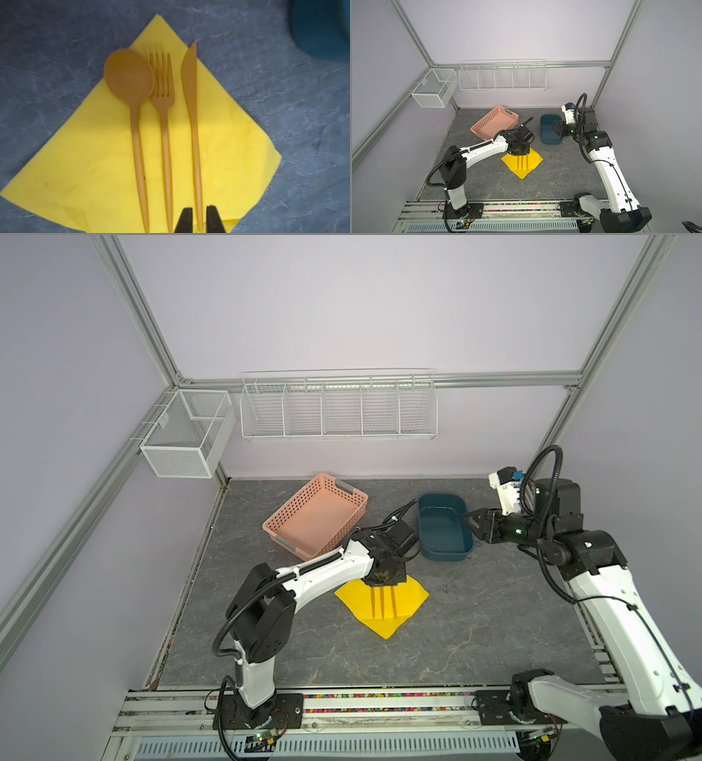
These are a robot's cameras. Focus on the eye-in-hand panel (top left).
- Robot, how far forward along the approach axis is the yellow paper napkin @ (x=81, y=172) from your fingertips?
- About 6.0 cm, forward only.
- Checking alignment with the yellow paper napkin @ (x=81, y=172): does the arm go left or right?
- For the yellow paper napkin @ (x=81, y=172), it's left.
